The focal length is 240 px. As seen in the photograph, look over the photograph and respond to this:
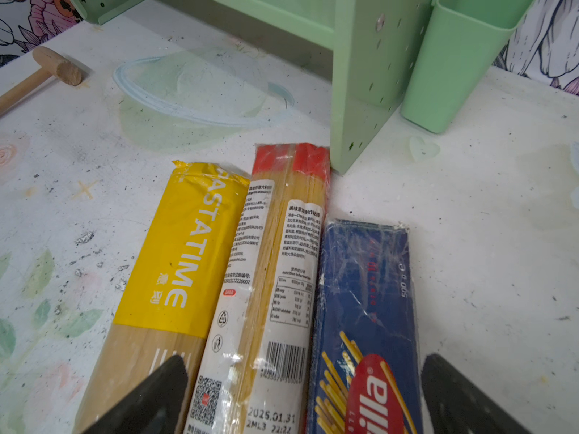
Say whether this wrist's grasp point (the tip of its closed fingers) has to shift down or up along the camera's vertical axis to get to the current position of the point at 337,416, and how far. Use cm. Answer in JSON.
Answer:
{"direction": "down", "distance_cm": 5.4}

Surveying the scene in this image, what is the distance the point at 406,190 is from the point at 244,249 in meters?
0.168

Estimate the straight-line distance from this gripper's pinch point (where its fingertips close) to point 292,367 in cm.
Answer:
7.3

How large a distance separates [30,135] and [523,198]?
1.878 ft

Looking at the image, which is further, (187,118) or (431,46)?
(187,118)

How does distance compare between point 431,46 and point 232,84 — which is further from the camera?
point 232,84

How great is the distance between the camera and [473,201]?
22.7cm

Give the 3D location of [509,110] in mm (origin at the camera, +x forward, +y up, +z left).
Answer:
(274, 116, -258)

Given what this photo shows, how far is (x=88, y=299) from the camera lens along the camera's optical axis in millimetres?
226

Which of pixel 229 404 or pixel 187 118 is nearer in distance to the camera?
pixel 229 404

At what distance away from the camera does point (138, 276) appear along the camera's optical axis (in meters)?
0.200

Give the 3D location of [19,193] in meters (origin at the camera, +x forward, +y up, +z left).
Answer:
(0.292, 0.024, 0.299)

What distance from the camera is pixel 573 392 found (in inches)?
6.06

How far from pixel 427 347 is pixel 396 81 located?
23.2 cm

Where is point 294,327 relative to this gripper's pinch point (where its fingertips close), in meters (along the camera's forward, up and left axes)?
(0.073, -0.017, 0.001)

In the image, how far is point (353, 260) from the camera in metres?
0.174

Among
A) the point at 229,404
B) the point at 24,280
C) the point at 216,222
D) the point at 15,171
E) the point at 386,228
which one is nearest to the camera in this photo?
the point at 229,404

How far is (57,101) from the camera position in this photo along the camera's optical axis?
36.2cm

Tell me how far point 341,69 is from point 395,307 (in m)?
0.151

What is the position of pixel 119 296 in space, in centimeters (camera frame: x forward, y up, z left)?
(22.4, -6.7, 15.1)

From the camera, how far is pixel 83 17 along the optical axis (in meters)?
0.428

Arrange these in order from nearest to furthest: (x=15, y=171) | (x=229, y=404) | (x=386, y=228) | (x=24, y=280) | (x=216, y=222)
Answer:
(x=229, y=404) → (x=386, y=228) → (x=216, y=222) → (x=24, y=280) → (x=15, y=171)

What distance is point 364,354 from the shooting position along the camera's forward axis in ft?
0.471

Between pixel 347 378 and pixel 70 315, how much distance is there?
241 millimetres

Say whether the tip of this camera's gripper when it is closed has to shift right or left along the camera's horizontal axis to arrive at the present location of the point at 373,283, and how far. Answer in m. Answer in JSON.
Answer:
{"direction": "right", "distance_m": 0.055}

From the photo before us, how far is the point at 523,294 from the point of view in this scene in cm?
18.6

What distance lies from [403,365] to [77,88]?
501 millimetres
